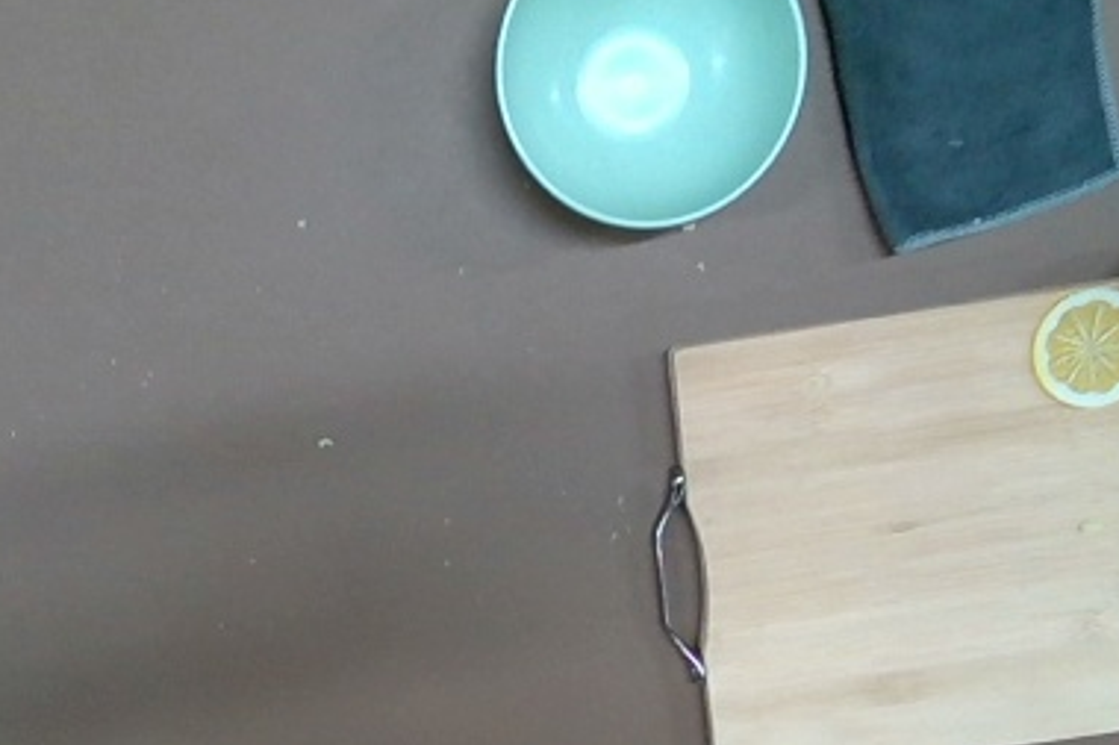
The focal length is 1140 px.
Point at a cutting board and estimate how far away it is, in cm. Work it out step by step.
Pixel: (973, 534)
Endpoints: (992, 302), (1052, 739)
Size in pixels = √((1052 − 992)² + (739 − 302)²) = 441 px
Physical size ≈ 23.5 cm
Depth = focal length × physical size ÷ size in pixels = 1140 × 23.5 ÷ 441 = 60.7 cm
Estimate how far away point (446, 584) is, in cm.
59.5
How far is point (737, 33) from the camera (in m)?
0.50
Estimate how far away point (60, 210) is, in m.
0.55
